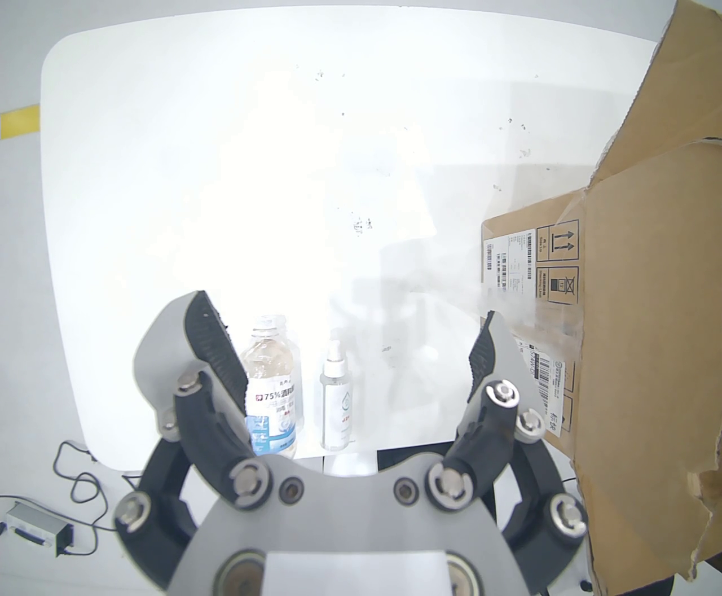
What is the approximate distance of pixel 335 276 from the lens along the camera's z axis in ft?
1.154

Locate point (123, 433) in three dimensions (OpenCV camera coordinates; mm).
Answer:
(-314, 182, 352)

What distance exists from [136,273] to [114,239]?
5.1 centimetres

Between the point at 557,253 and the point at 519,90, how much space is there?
0.281 meters

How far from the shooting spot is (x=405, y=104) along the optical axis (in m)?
0.336

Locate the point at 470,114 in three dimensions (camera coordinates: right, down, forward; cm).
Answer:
(15.7, -24.5, 34.3)

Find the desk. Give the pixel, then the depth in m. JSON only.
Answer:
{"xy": [225, 168], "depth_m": 0.328}

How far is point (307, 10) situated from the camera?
31.7 centimetres

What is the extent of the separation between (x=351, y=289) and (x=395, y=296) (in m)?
0.059

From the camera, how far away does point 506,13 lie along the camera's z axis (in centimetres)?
33.3

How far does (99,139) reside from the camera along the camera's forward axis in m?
0.312

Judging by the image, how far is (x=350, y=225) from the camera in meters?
0.346

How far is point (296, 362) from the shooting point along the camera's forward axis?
0.361 metres

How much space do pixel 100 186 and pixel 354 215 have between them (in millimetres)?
322

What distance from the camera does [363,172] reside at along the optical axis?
341 millimetres

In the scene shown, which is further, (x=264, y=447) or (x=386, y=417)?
(x=386, y=417)
